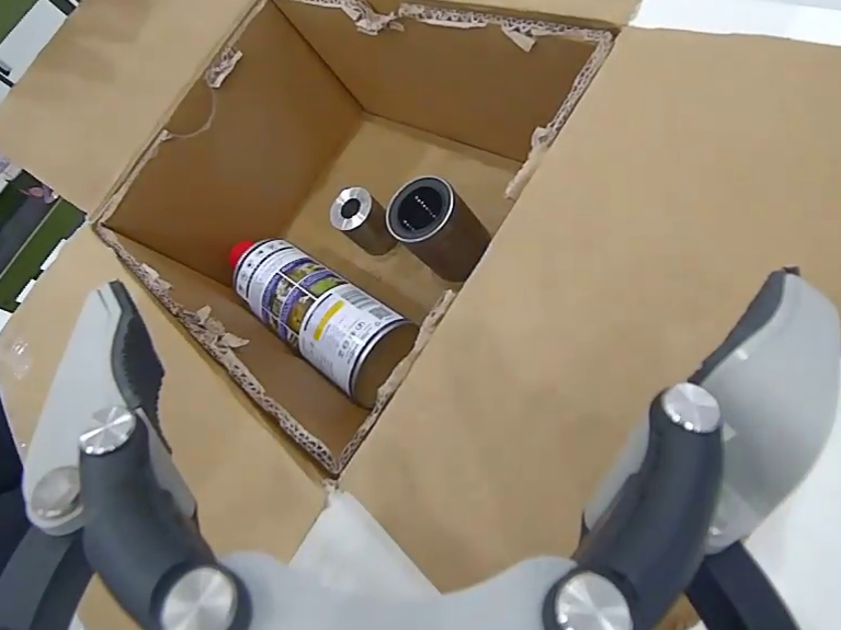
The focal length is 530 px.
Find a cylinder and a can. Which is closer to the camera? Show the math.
Cylinder: at (354, 213), depth ≈ 42.5 cm
Can: at (326, 318), depth ≈ 35.7 cm
Depths: 35.7 < 42.5
Answer: can
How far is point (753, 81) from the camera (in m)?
0.181
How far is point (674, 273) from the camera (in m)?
0.166
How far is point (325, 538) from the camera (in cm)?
19.7
